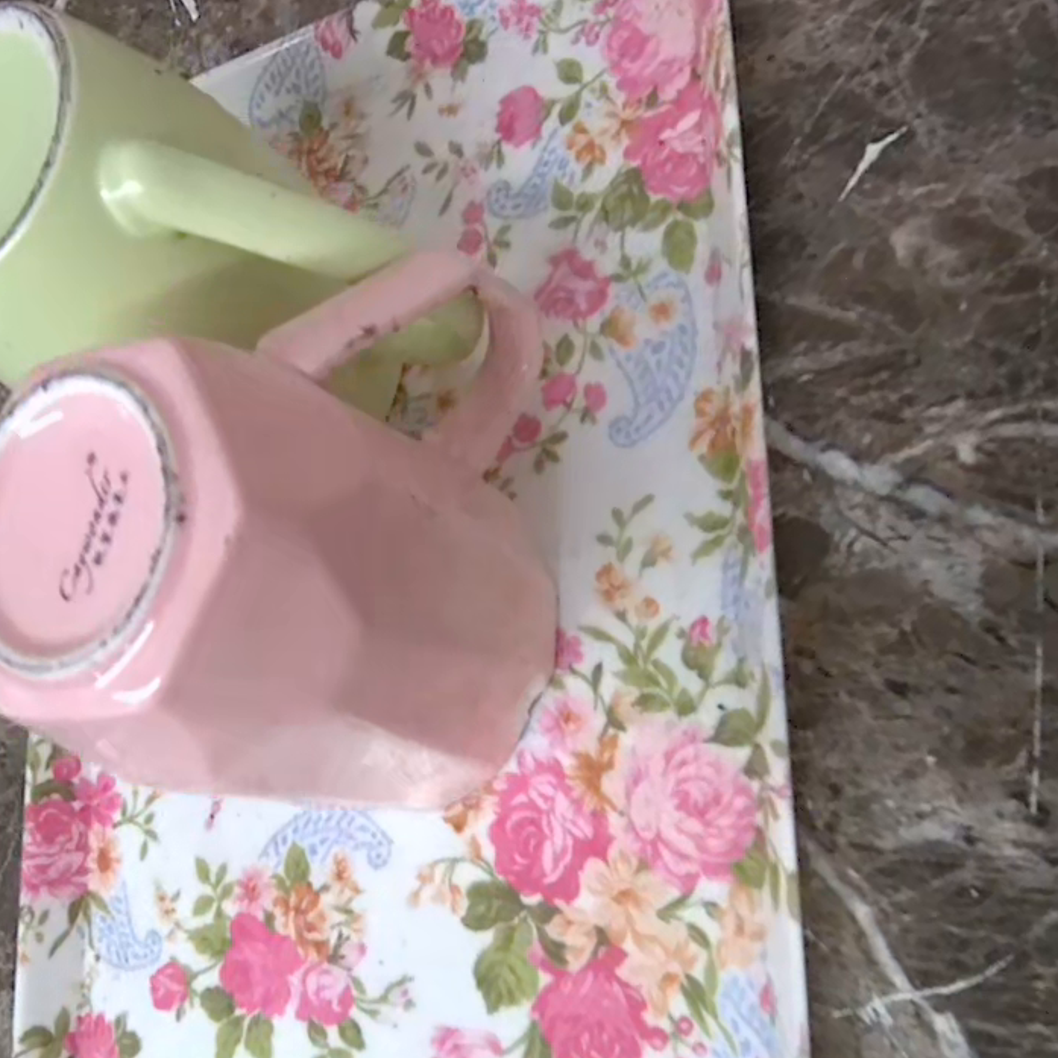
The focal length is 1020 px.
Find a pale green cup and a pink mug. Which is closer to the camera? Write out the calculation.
Pale green cup: pixel (87, 213), depth: about 19.2 cm
Pink mug: pixel (260, 598), depth: about 15.6 cm
Comparison: 15.6 < 19.2
Answer: pink mug
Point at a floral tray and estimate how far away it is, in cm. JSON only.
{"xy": [451, 1034], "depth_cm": 24.1}
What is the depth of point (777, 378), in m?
0.230
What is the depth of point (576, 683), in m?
0.238
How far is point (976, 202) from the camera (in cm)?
21.6
